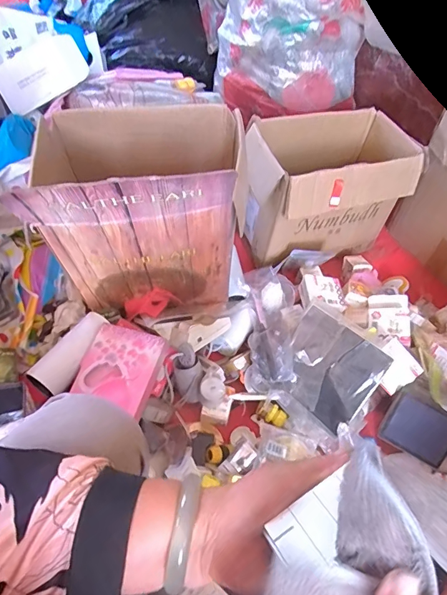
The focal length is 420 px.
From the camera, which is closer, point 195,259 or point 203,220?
point 203,220

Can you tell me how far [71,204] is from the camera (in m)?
0.553

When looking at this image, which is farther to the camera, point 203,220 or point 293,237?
point 293,237

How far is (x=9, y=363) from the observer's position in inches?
33.23

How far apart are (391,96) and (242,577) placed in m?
1.532

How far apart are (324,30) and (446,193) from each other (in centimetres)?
51.7

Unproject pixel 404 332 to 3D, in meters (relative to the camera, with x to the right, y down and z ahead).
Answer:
(0.380, 0.074, 0.873)

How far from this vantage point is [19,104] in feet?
3.354

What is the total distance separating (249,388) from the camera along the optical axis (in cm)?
89.9

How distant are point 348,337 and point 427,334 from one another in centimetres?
23.2

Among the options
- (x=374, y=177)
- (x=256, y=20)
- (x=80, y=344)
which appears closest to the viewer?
(x=80, y=344)

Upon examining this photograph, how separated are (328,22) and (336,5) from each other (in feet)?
0.123

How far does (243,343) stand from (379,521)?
0.705 meters

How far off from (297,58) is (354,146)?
0.278m

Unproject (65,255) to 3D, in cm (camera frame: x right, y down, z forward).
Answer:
(-26.5, -7.1, 70.0)

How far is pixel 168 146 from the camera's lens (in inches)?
32.99

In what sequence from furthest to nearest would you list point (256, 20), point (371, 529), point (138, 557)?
point (256, 20) > point (138, 557) > point (371, 529)

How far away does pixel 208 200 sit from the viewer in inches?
23.76

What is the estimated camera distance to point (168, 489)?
0.977 feet

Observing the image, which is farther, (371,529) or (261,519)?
(261,519)

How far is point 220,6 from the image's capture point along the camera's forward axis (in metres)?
1.371

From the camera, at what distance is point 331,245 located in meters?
1.107

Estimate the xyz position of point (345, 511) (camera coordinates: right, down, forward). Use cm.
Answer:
(7.0, 12.3, 24.1)
